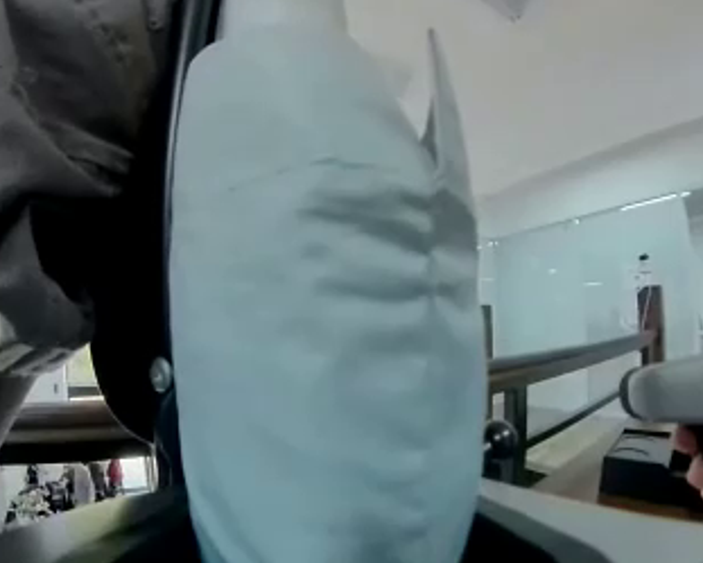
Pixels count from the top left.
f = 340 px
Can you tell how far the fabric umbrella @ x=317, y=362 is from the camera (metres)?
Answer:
0.063m
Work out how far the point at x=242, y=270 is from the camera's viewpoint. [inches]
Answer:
2.7in
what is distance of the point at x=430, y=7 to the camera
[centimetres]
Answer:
243.9cm
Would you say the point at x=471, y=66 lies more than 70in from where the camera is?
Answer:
yes
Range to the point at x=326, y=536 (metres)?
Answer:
0.058m
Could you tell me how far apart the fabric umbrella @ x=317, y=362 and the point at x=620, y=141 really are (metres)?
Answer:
2.801m
